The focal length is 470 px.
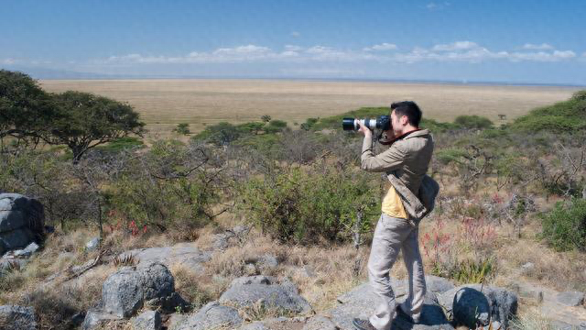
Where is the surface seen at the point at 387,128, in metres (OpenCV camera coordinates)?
(0.71, -0.27, 3.50)

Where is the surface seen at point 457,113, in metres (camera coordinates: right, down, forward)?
(21.31, -6.71, 60.84)

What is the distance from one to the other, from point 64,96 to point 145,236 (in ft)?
61.8

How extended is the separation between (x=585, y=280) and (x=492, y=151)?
11.3m

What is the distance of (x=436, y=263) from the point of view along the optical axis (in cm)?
567

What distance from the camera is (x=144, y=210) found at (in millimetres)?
8422

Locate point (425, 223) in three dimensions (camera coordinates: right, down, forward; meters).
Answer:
(2.53, 1.11, 8.97)

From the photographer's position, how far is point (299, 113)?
61781mm

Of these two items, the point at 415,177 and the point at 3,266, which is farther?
the point at 3,266

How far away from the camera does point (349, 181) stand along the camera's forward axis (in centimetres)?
798

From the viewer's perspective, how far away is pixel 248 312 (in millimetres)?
4348

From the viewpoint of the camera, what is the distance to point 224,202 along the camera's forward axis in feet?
32.3

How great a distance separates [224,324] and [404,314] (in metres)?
1.53

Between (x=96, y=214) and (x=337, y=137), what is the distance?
10747mm

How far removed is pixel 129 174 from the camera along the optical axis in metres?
8.92

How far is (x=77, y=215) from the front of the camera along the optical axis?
349 inches

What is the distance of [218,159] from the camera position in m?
10.2

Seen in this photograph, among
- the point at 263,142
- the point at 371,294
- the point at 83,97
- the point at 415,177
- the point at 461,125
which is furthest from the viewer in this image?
the point at 461,125

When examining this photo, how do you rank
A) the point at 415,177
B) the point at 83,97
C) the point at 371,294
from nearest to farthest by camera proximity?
the point at 415,177
the point at 371,294
the point at 83,97

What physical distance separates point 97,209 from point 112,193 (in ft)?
1.25

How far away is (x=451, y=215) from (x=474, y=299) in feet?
19.0

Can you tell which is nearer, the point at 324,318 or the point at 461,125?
the point at 324,318

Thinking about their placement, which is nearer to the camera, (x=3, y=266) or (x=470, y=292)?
(x=470, y=292)
